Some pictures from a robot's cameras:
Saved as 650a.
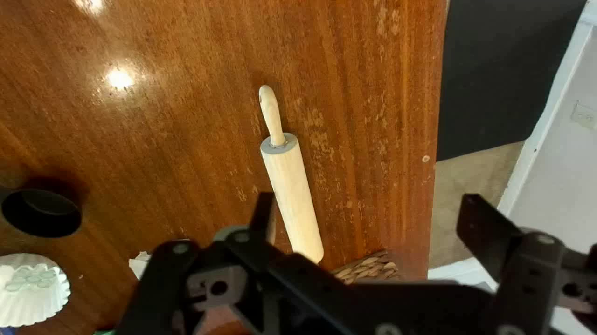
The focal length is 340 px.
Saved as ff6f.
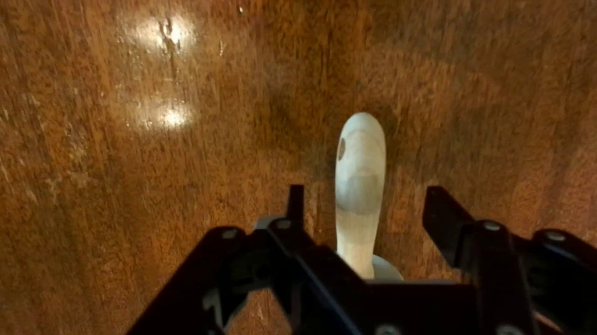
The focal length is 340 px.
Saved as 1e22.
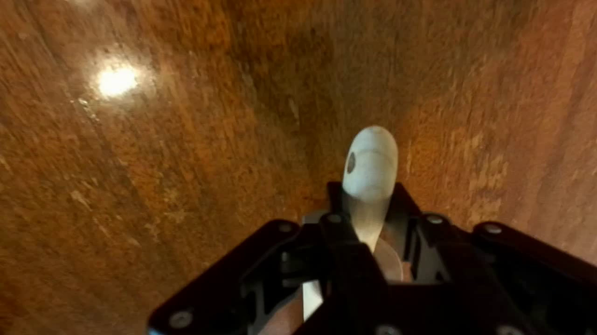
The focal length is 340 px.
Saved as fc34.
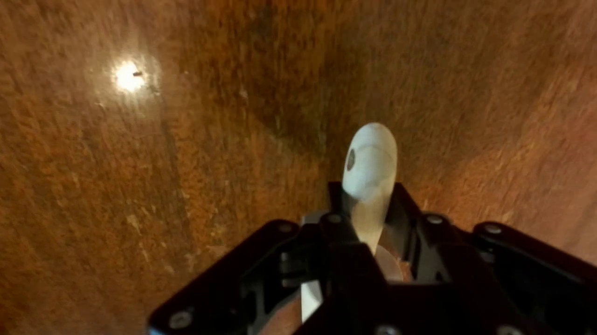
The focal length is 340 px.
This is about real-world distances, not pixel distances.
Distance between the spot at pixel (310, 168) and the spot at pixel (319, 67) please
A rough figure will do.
approximately 54 mm
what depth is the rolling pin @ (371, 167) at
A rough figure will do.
approximately 146 mm
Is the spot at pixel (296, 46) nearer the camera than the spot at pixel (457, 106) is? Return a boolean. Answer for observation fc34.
true
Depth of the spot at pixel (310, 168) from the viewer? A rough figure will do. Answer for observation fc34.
approximately 183 mm
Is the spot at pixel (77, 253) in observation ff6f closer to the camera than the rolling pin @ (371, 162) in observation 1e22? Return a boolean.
false
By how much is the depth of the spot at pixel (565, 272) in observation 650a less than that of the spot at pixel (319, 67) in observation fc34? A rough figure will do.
44 mm
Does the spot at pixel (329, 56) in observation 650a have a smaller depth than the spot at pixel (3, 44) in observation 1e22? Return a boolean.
false
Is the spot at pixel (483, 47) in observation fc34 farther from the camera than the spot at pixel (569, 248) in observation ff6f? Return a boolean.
true
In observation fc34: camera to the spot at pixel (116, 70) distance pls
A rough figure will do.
approximately 138 mm
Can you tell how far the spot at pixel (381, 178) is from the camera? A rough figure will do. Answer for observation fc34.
approximately 146 mm
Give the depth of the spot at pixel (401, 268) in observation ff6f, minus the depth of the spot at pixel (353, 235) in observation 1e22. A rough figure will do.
106 mm
